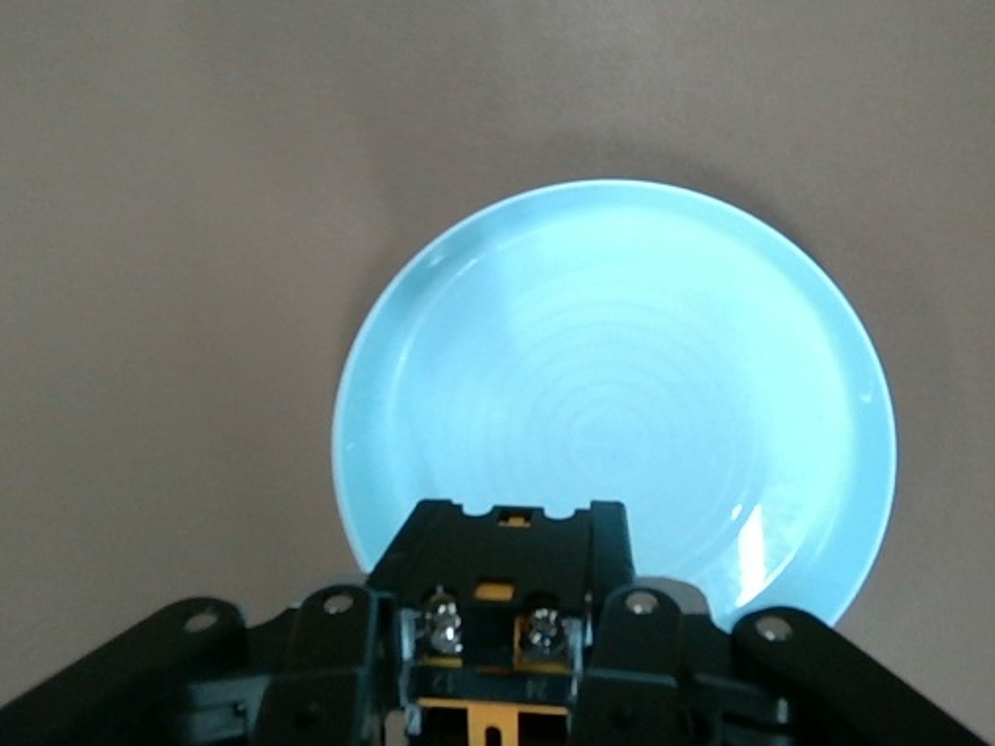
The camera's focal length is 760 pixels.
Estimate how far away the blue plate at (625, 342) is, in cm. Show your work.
Physical size ≈ 18.0 cm
Opposite edges: (351, 349), (893, 439)
Apparent size = √((893 − 351)² + (439 − 349)²) = 549 px
Distance = focal length × physical size / apparent size = 760 × 18.0 / 549 = 24.9 cm
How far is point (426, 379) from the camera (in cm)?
26.4
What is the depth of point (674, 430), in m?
0.262
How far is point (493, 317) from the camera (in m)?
0.260
